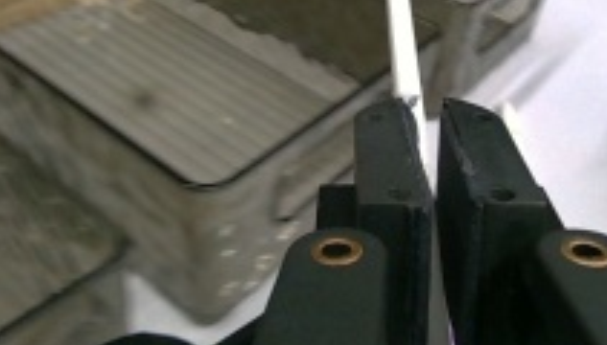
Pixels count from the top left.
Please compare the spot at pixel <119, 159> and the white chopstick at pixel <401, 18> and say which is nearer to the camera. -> The white chopstick at pixel <401, 18> is closest.
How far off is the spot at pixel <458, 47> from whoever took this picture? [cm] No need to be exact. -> About 33 cm from the camera.
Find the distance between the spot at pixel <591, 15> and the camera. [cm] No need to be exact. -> The depth is 47 cm.
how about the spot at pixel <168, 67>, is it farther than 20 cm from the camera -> yes
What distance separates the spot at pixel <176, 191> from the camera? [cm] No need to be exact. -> Its depth is about 20 cm.
